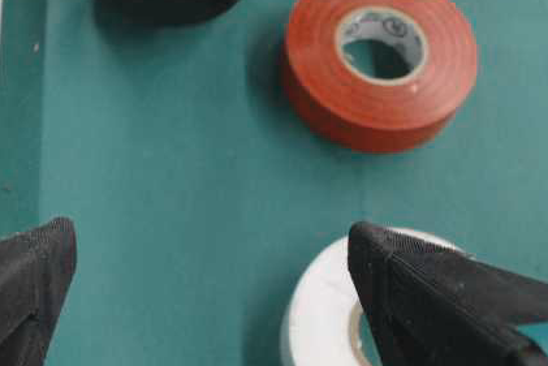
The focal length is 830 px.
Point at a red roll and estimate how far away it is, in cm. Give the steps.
Location: (369, 113)
Edges: (285, 52), (476, 70)
Size in the image = √((476 - 285)² + (70 - 52)²) = 192 px
Physical size ≈ 7.3 cm
Distance = focal length × physical size / size in the image = 830 × 7.3 / 192 = 31.6 cm
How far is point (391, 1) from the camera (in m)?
0.326
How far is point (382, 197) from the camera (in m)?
0.314
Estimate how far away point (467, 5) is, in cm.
35.6
